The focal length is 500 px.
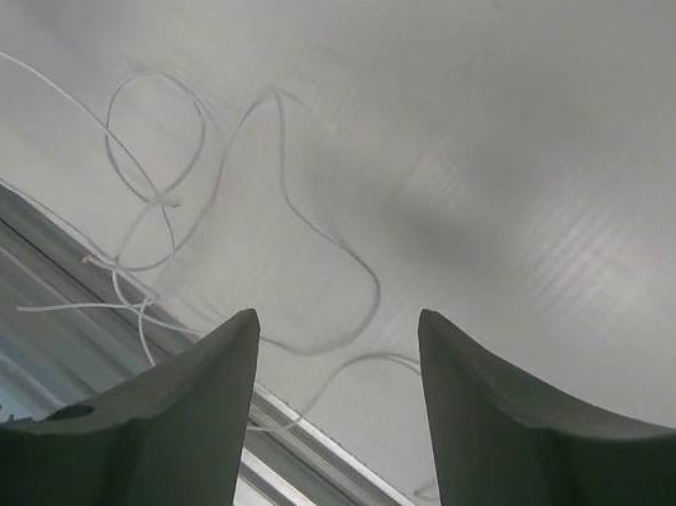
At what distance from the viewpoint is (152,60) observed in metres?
0.272

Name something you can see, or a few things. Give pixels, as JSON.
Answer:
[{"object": "white cables", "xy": [172, 201]}]

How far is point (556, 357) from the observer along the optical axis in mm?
232

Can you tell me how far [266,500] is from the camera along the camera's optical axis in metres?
0.289

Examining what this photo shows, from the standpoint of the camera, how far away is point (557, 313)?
229 millimetres

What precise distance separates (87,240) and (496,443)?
0.289m

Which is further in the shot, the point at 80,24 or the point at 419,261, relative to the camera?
the point at 80,24

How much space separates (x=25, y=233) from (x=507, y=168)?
11.48 inches

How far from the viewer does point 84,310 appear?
1.016 feet

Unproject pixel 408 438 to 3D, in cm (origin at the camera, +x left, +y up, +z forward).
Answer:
(-3.7, -9.9, 25.9)

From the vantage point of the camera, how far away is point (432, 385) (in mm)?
130

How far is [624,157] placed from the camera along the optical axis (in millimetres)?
214

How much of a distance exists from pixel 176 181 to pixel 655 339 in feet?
0.830

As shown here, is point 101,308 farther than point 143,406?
Yes

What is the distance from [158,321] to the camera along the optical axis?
0.967 feet

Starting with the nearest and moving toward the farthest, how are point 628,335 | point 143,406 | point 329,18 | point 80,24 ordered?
point 143,406
point 628,335
point 329,18
point 80,24

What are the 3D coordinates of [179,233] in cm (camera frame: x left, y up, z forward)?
(9.0, 1.1, 28.2)

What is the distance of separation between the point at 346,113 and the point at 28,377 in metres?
0.277
